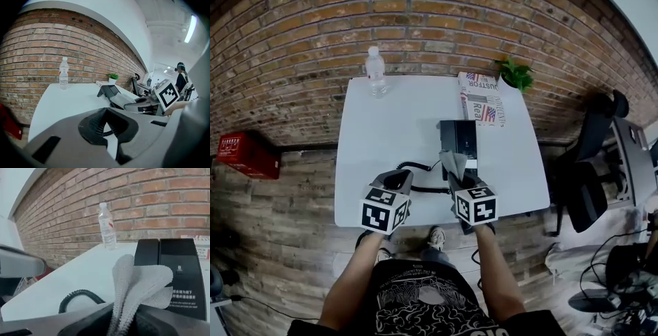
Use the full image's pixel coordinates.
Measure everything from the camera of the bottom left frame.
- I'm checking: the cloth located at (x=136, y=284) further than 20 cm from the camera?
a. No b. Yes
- a
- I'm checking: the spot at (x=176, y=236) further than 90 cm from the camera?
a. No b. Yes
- a
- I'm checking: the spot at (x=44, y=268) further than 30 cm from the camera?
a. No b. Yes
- a
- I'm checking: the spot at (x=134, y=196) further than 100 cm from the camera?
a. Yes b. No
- b
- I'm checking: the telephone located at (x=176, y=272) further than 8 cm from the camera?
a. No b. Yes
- b
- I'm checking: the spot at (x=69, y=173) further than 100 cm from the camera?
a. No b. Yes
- a
